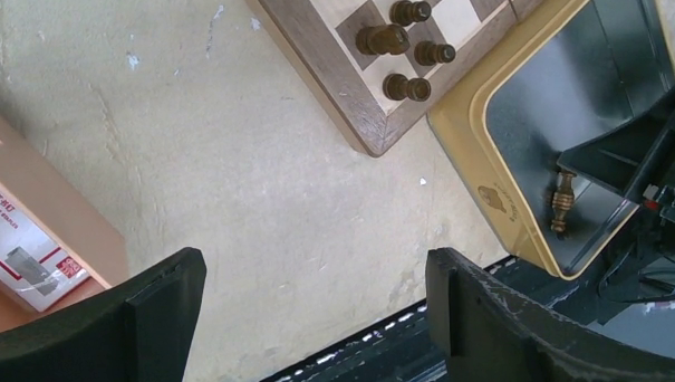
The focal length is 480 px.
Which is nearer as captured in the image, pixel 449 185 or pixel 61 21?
pixel 61 21

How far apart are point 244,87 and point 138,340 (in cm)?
20.5

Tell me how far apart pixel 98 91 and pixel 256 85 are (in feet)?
0.279

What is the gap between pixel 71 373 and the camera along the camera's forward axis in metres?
0.077

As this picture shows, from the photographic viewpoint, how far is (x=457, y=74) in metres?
0.317

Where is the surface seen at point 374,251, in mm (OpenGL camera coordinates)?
(27, -45, -355)

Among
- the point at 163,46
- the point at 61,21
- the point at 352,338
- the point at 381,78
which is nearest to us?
the point at 61,21

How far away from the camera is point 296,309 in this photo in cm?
33.8

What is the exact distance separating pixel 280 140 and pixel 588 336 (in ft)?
0.794

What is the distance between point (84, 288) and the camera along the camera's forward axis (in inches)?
10.11

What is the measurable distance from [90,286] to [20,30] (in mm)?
133

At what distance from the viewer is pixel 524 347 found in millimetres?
76

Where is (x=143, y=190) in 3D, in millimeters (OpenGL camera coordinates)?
(-110, 0, -274)

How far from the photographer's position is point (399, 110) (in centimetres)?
30.5

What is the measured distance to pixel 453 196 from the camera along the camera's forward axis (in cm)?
37.5

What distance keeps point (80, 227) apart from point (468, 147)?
0.240m

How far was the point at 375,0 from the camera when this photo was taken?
27.9cm

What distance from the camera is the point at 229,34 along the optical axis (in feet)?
0.894

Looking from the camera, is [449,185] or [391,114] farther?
[449,185]

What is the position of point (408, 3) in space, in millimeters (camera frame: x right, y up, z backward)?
(41, 108, -272)

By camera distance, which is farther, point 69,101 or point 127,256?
point 127,256

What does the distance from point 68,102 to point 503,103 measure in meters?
0.297

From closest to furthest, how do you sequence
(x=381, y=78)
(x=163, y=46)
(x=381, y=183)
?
1. (x=163, y=46)
2. (x=381, y=78)
3. (x=381, y=183)
